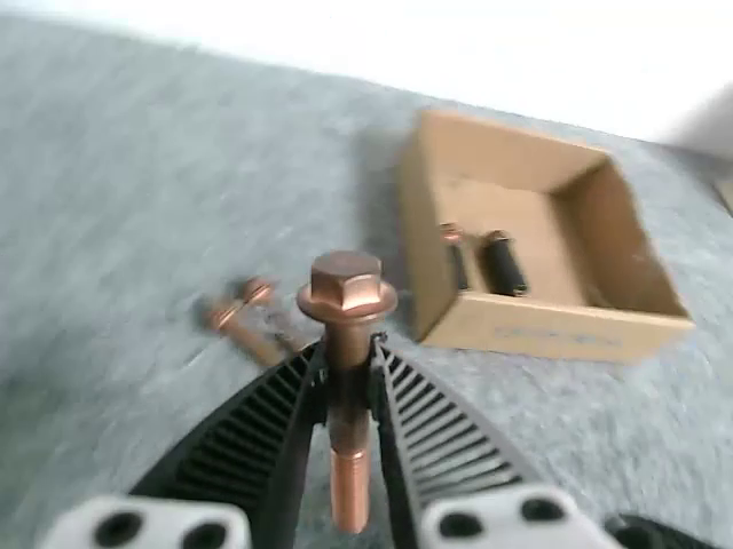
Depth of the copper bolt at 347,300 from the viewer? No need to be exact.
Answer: 108 mm.
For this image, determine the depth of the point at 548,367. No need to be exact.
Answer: 315 mm.
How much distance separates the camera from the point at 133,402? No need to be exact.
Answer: 230 mm.
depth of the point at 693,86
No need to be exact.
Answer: 496 mm.
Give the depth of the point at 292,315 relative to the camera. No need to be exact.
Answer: 282 mm.
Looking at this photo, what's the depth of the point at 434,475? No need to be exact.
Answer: 81 mm.
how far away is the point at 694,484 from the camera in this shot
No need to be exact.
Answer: 296 mm.
